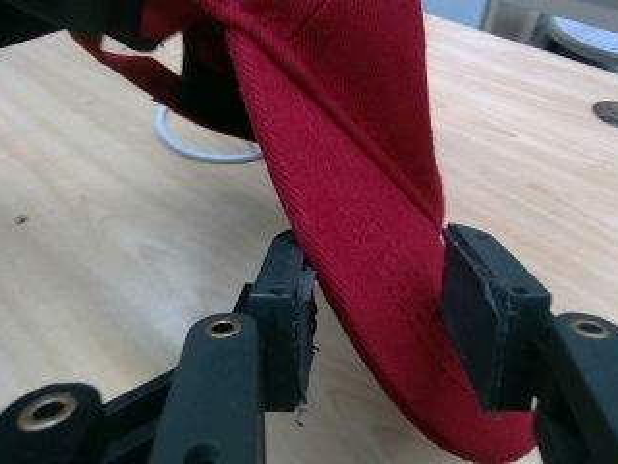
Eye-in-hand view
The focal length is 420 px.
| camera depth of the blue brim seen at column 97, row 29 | not found |
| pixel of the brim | column 360, row 174 |
